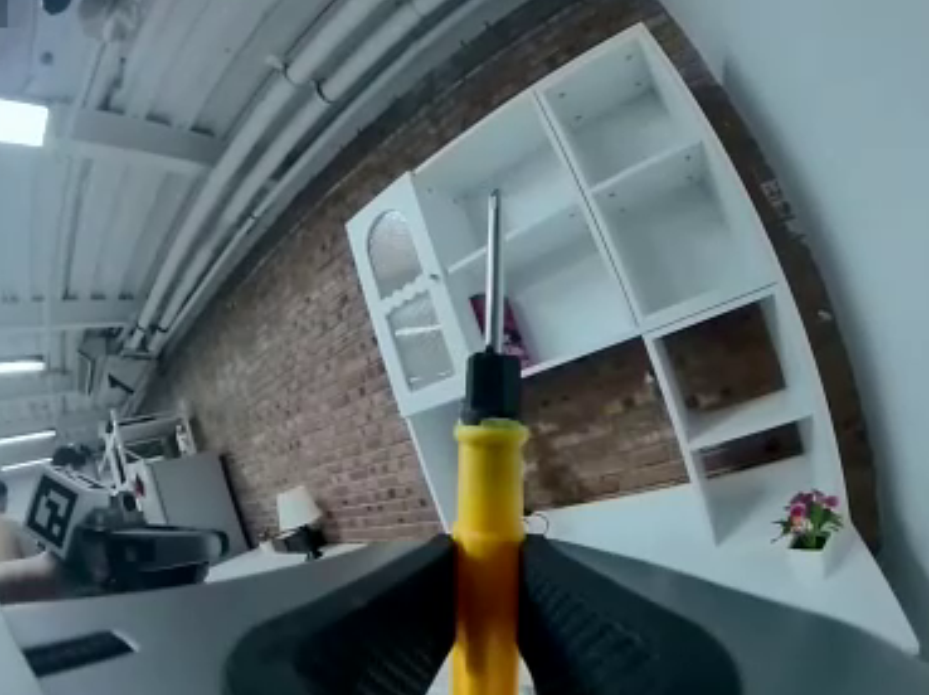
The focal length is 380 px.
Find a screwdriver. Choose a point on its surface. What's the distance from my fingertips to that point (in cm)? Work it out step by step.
Where the fingertips would meet: at (479, 537), depth: about 10.7 cm
Screwdriver: at (484, 562), depth: about 9.5 cm
Ahead = object depth - fingertip depth = 9.5 - 10.7 = -1.2 cm
Right of the fingertips: about 0.2 cm
Down from the fingertips: about 0.2 cm
Straight-line distance = sqrt(ahead^2 + right^2 + down^2) = sqrt((-1.2)^2 + 0.2^2 + 0.2^2) = 1.2 cm
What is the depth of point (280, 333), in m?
1.945
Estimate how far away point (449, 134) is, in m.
1.329
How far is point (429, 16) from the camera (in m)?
1.120
